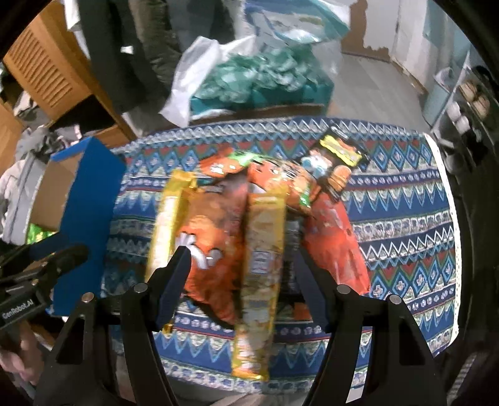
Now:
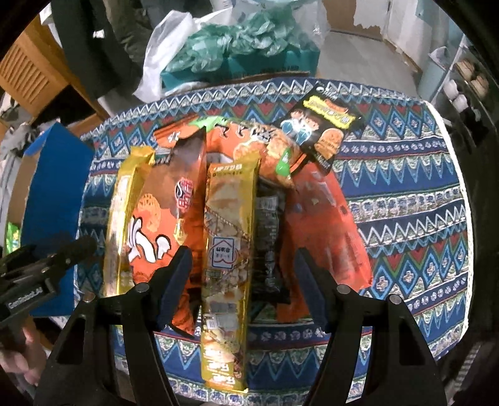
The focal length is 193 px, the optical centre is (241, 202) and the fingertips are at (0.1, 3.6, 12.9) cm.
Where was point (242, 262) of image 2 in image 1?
[275, 269]
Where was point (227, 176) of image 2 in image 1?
[265, 205]
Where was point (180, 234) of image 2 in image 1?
[230, 247]
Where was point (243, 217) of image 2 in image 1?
[276, 236]
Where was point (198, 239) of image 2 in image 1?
[240, 252]
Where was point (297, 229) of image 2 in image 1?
[312, 246]
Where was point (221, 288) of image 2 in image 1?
[258, 288]
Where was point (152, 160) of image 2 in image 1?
[194, 184]
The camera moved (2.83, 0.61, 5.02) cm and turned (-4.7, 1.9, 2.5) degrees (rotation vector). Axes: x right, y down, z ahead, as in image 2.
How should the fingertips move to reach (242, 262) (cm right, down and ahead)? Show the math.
In image 1: (275, 269)
Lens distortion: too large to triangulate
Estimated depth: about 13.4 cm
Right of the camera = (x - centre x) * depth / focal length = (242 - 241) * 13.4 / 193 = 0.1 cm
Down from the camera = (y - centre y) * depth / focal length = (262 - 202) * 13.4 / 193 = 4.2 cm
From the fingertips = (right, down, depth) - fingertips = (0.1, 4.2, 13.4) - (0.1, 3.6, 12.9) = (0.0, 0.6, 0.5) cm
Between the fingers? yes
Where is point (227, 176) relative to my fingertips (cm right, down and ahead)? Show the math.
In image 1: (265, 205)
Lens distortion: small
Corrected for the turn = (265, 205) rotated by (4.7, -1.9, -2.5) degrees = (258, 188)
Disparity in x = 258 - 227 = 31 px
Pixels from centre = 258 - 241 = 17 px
Depth = (focal length * move right - pixels from centre * move ahead) / disparity = (193 * 2.83 - 17 * 5.02) / 31 = (546.19 - 85.34) / 31 = 460.85 / 31 = 14.9 cm
Right of the camera = (x - centre x) * depth / focal length = (227 - 241) * 14.9 / 193 = -1.1 cm
Down from the camera = (y - centre y) * depth / focal length = (176 - 202) * 14.9 / 193 = -2.0 cm
From the fingertips = (right, down, depth) - fingertips = (-1.1, -2.0, 14.9) - (0.1, 3.6, 12.9) = (-1.2, -5.6, 2.0) cm
Between the fingers? no
